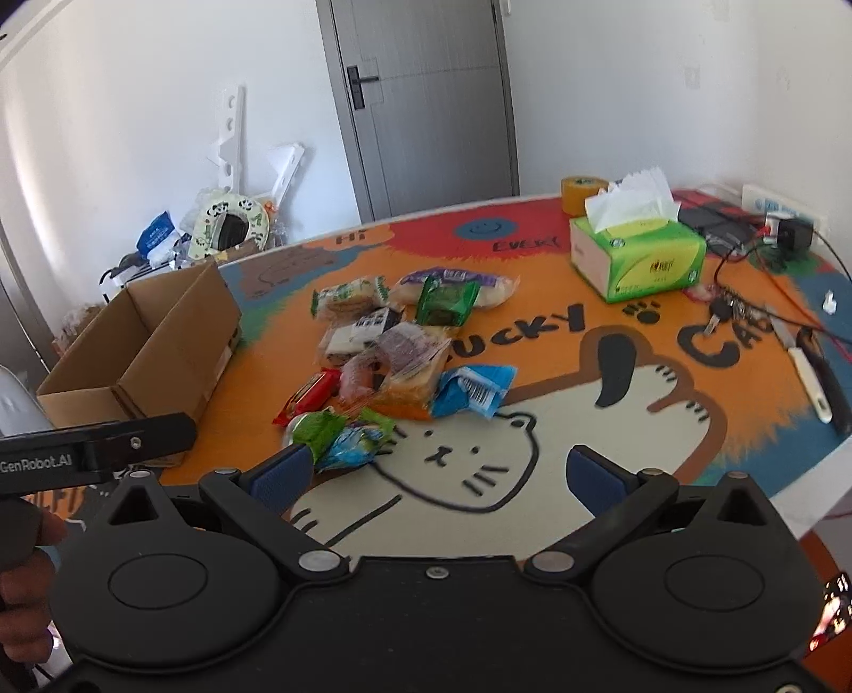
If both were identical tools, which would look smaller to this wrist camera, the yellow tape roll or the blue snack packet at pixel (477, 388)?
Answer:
the yellow tape roll
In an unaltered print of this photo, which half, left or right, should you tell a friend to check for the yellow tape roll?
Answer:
right
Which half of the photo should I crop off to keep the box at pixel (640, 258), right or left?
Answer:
left
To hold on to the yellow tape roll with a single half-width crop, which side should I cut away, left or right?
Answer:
left
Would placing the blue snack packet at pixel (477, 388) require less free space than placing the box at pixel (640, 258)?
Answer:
yes
